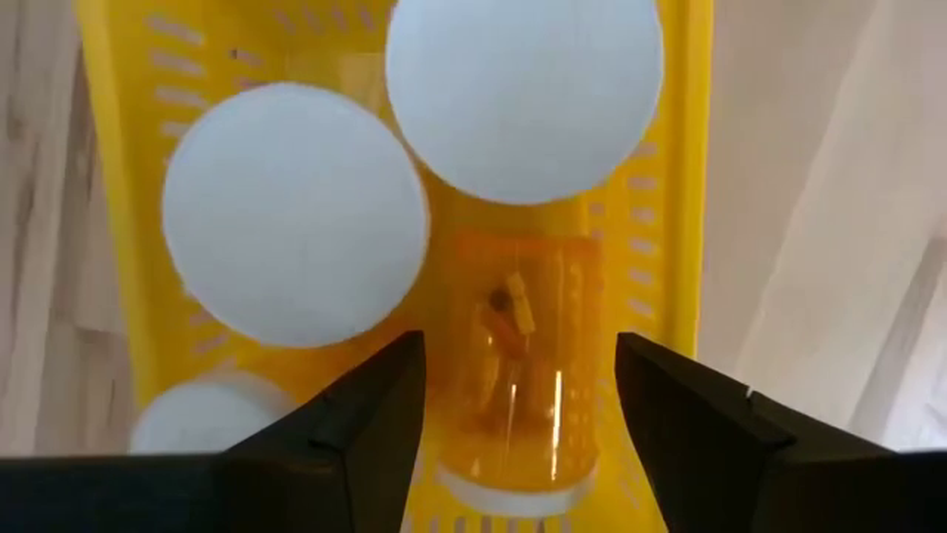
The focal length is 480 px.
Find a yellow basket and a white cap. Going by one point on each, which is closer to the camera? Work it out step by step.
Yellow basket: at (153, 51), depth ≈ 9.8 cm
White cap: at (298, 202), depth ≈ 7.7 cm
Comparison: 7.7 < 9.8
Closer: white cap
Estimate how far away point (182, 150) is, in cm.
7.6
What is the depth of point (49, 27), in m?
0.140
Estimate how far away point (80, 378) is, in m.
0.158
